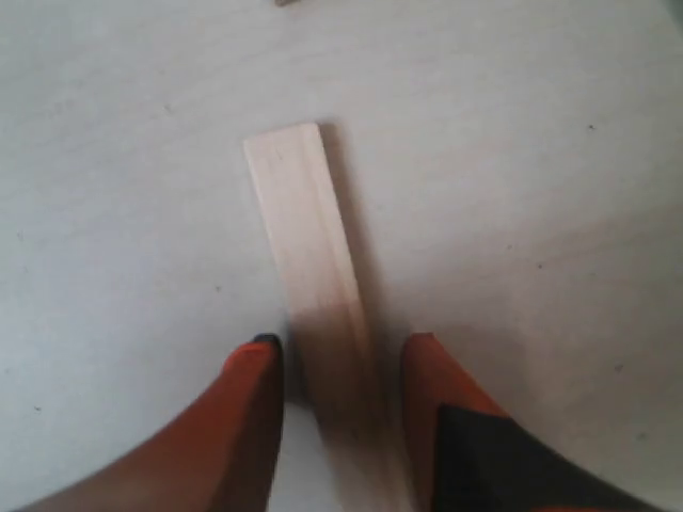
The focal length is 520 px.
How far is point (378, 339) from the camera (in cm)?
12.9
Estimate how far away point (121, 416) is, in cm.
12.8
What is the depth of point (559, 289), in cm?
13.1
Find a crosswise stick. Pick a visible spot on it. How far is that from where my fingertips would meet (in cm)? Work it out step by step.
Where the fingertips would meet: at (347, 372), depth ~ 12.0 cm
Crosswise stick: at (288, 162), depth ~ 12.6 cm
Forward = object depth - fingertip depth = 12.6 - 12.0 = 0.6 cm
Right of the fingertips ~ -1.4 cm
Down from the fingertips ~ -4.9 cm
Total distance = sqrt(forward**2 + right**2 + down**2) = sqrt(0.6**2 + (-1.4)**2 + (-4.9)**2) = 5.1 cm
